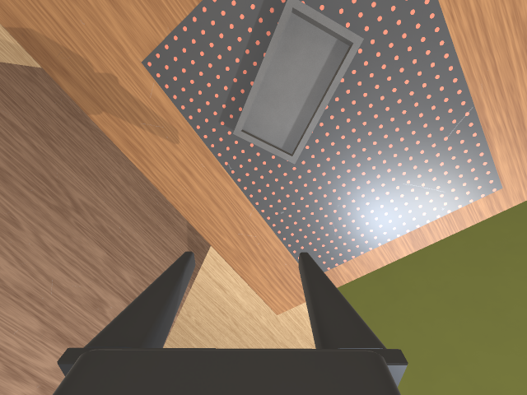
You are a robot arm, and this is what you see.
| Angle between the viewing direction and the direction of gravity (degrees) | 23 |
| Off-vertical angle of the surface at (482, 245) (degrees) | 0 |
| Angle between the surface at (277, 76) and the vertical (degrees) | 90 |
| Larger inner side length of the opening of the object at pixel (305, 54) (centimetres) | 10.9 |
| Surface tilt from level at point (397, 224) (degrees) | 0 |
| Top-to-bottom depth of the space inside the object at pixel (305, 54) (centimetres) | 1.2 |
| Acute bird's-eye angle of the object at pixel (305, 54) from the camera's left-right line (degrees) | 65 |
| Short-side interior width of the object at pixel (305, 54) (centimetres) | 5.9 |
